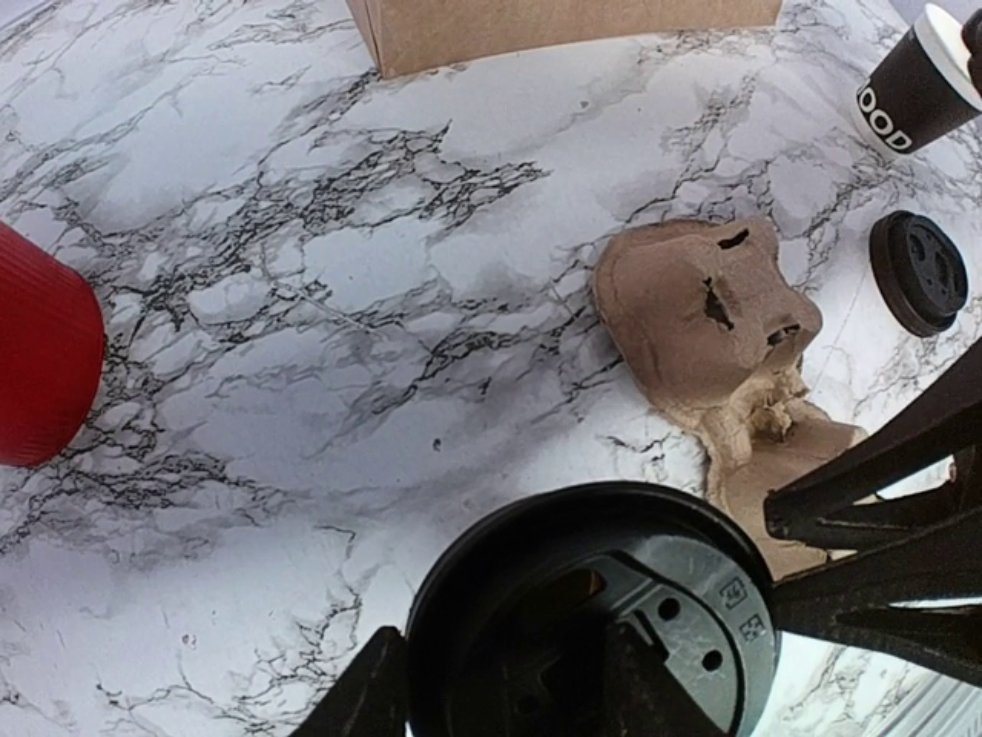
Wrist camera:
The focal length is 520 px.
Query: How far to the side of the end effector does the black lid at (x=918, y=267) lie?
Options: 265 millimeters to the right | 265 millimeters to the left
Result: 265 millimeters to the right
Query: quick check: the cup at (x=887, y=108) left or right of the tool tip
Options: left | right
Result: right
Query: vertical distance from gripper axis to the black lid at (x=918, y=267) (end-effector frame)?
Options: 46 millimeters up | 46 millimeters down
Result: 46 millimeters up
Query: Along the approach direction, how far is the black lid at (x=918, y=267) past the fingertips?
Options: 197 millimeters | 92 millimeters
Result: 197 millimeters
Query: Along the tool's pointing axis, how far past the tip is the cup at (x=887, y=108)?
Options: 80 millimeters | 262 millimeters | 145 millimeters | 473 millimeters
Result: 262 millimeters
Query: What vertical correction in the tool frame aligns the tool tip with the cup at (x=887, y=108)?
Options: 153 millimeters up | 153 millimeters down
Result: 153 millimeters up
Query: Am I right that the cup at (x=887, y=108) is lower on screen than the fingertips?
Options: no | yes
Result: no
